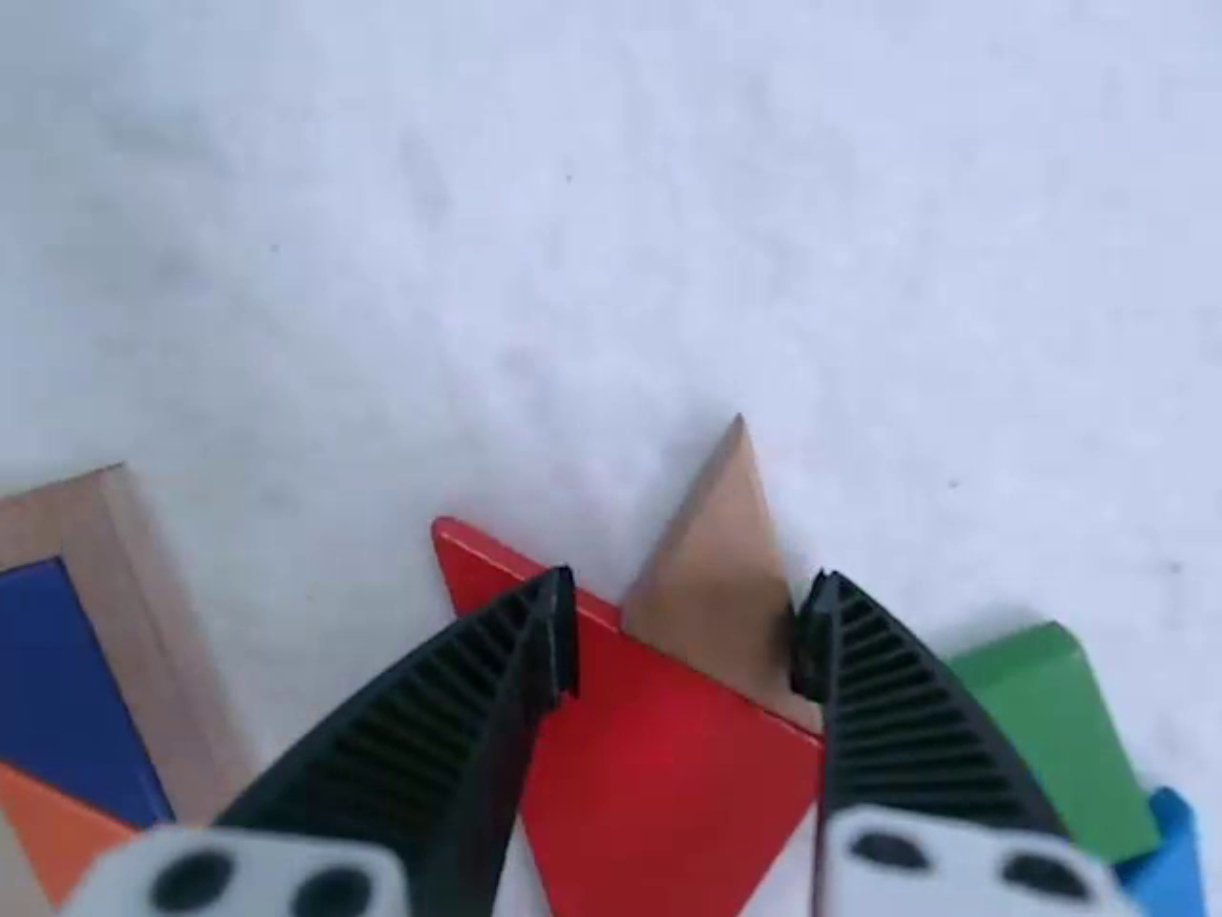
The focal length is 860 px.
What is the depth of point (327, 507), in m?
0.128
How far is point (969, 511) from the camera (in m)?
0.122
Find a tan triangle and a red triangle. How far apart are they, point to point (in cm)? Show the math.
Tan triangle: at (716, 554), depth ≈ 12.2 cm
Red triangle: at (669, 765), depth ≈ 13.2 cm
Offset across the image ≈ 3.4 cm
Depth offset = 13.2 − 12.2 = 1.0 cm
Straight-line distance = √(offset across the image² + depth offset²) = √(3.4² + 1.0²) = 3.5 cm
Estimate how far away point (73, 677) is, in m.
0.127
